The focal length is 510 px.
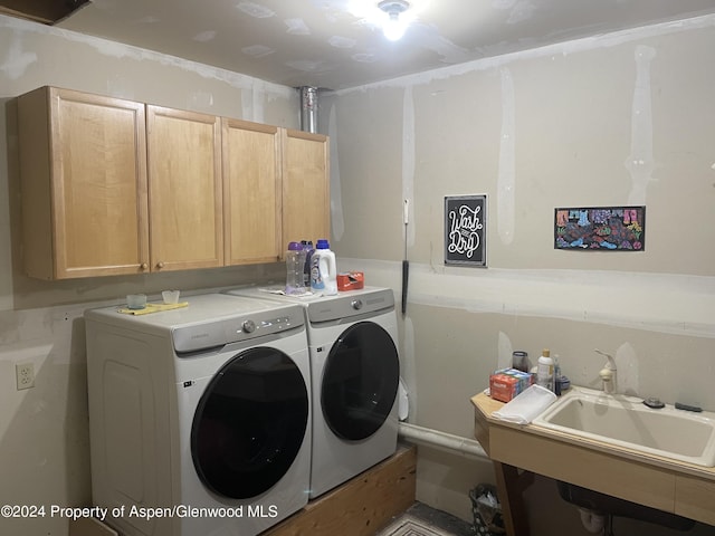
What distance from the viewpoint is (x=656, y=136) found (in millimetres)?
2158

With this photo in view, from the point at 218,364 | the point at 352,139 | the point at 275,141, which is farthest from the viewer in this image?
the point at 352,139

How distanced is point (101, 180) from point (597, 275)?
7.10 ft

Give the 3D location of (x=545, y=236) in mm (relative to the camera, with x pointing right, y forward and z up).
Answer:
(910, 2469, 154)

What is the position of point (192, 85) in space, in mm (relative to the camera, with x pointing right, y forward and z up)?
(-855, 2650, 948)

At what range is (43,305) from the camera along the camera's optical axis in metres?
2.15

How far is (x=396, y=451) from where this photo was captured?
9.46 feet

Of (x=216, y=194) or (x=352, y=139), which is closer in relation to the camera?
(x=216, y=194)

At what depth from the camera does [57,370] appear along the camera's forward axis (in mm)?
2203

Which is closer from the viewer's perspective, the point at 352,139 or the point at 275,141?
the point at 275,141

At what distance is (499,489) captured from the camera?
236 centimetres

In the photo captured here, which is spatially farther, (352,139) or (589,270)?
(352,139)

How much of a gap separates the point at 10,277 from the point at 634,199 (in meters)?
2.63

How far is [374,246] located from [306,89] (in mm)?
1040

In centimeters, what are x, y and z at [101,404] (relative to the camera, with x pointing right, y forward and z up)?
(-107, 214, -57)

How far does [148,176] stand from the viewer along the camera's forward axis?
2152mm

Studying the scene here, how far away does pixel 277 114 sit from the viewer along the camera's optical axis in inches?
121

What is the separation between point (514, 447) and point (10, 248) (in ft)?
7.16

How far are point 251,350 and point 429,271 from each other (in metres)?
1.24

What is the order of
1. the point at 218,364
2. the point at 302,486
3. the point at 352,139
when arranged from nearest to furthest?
the point at 218,364, the point at 302,486, the point at 352,139

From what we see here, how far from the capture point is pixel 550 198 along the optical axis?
2.45m

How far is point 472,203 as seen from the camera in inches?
106

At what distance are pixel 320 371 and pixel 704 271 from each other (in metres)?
1.66
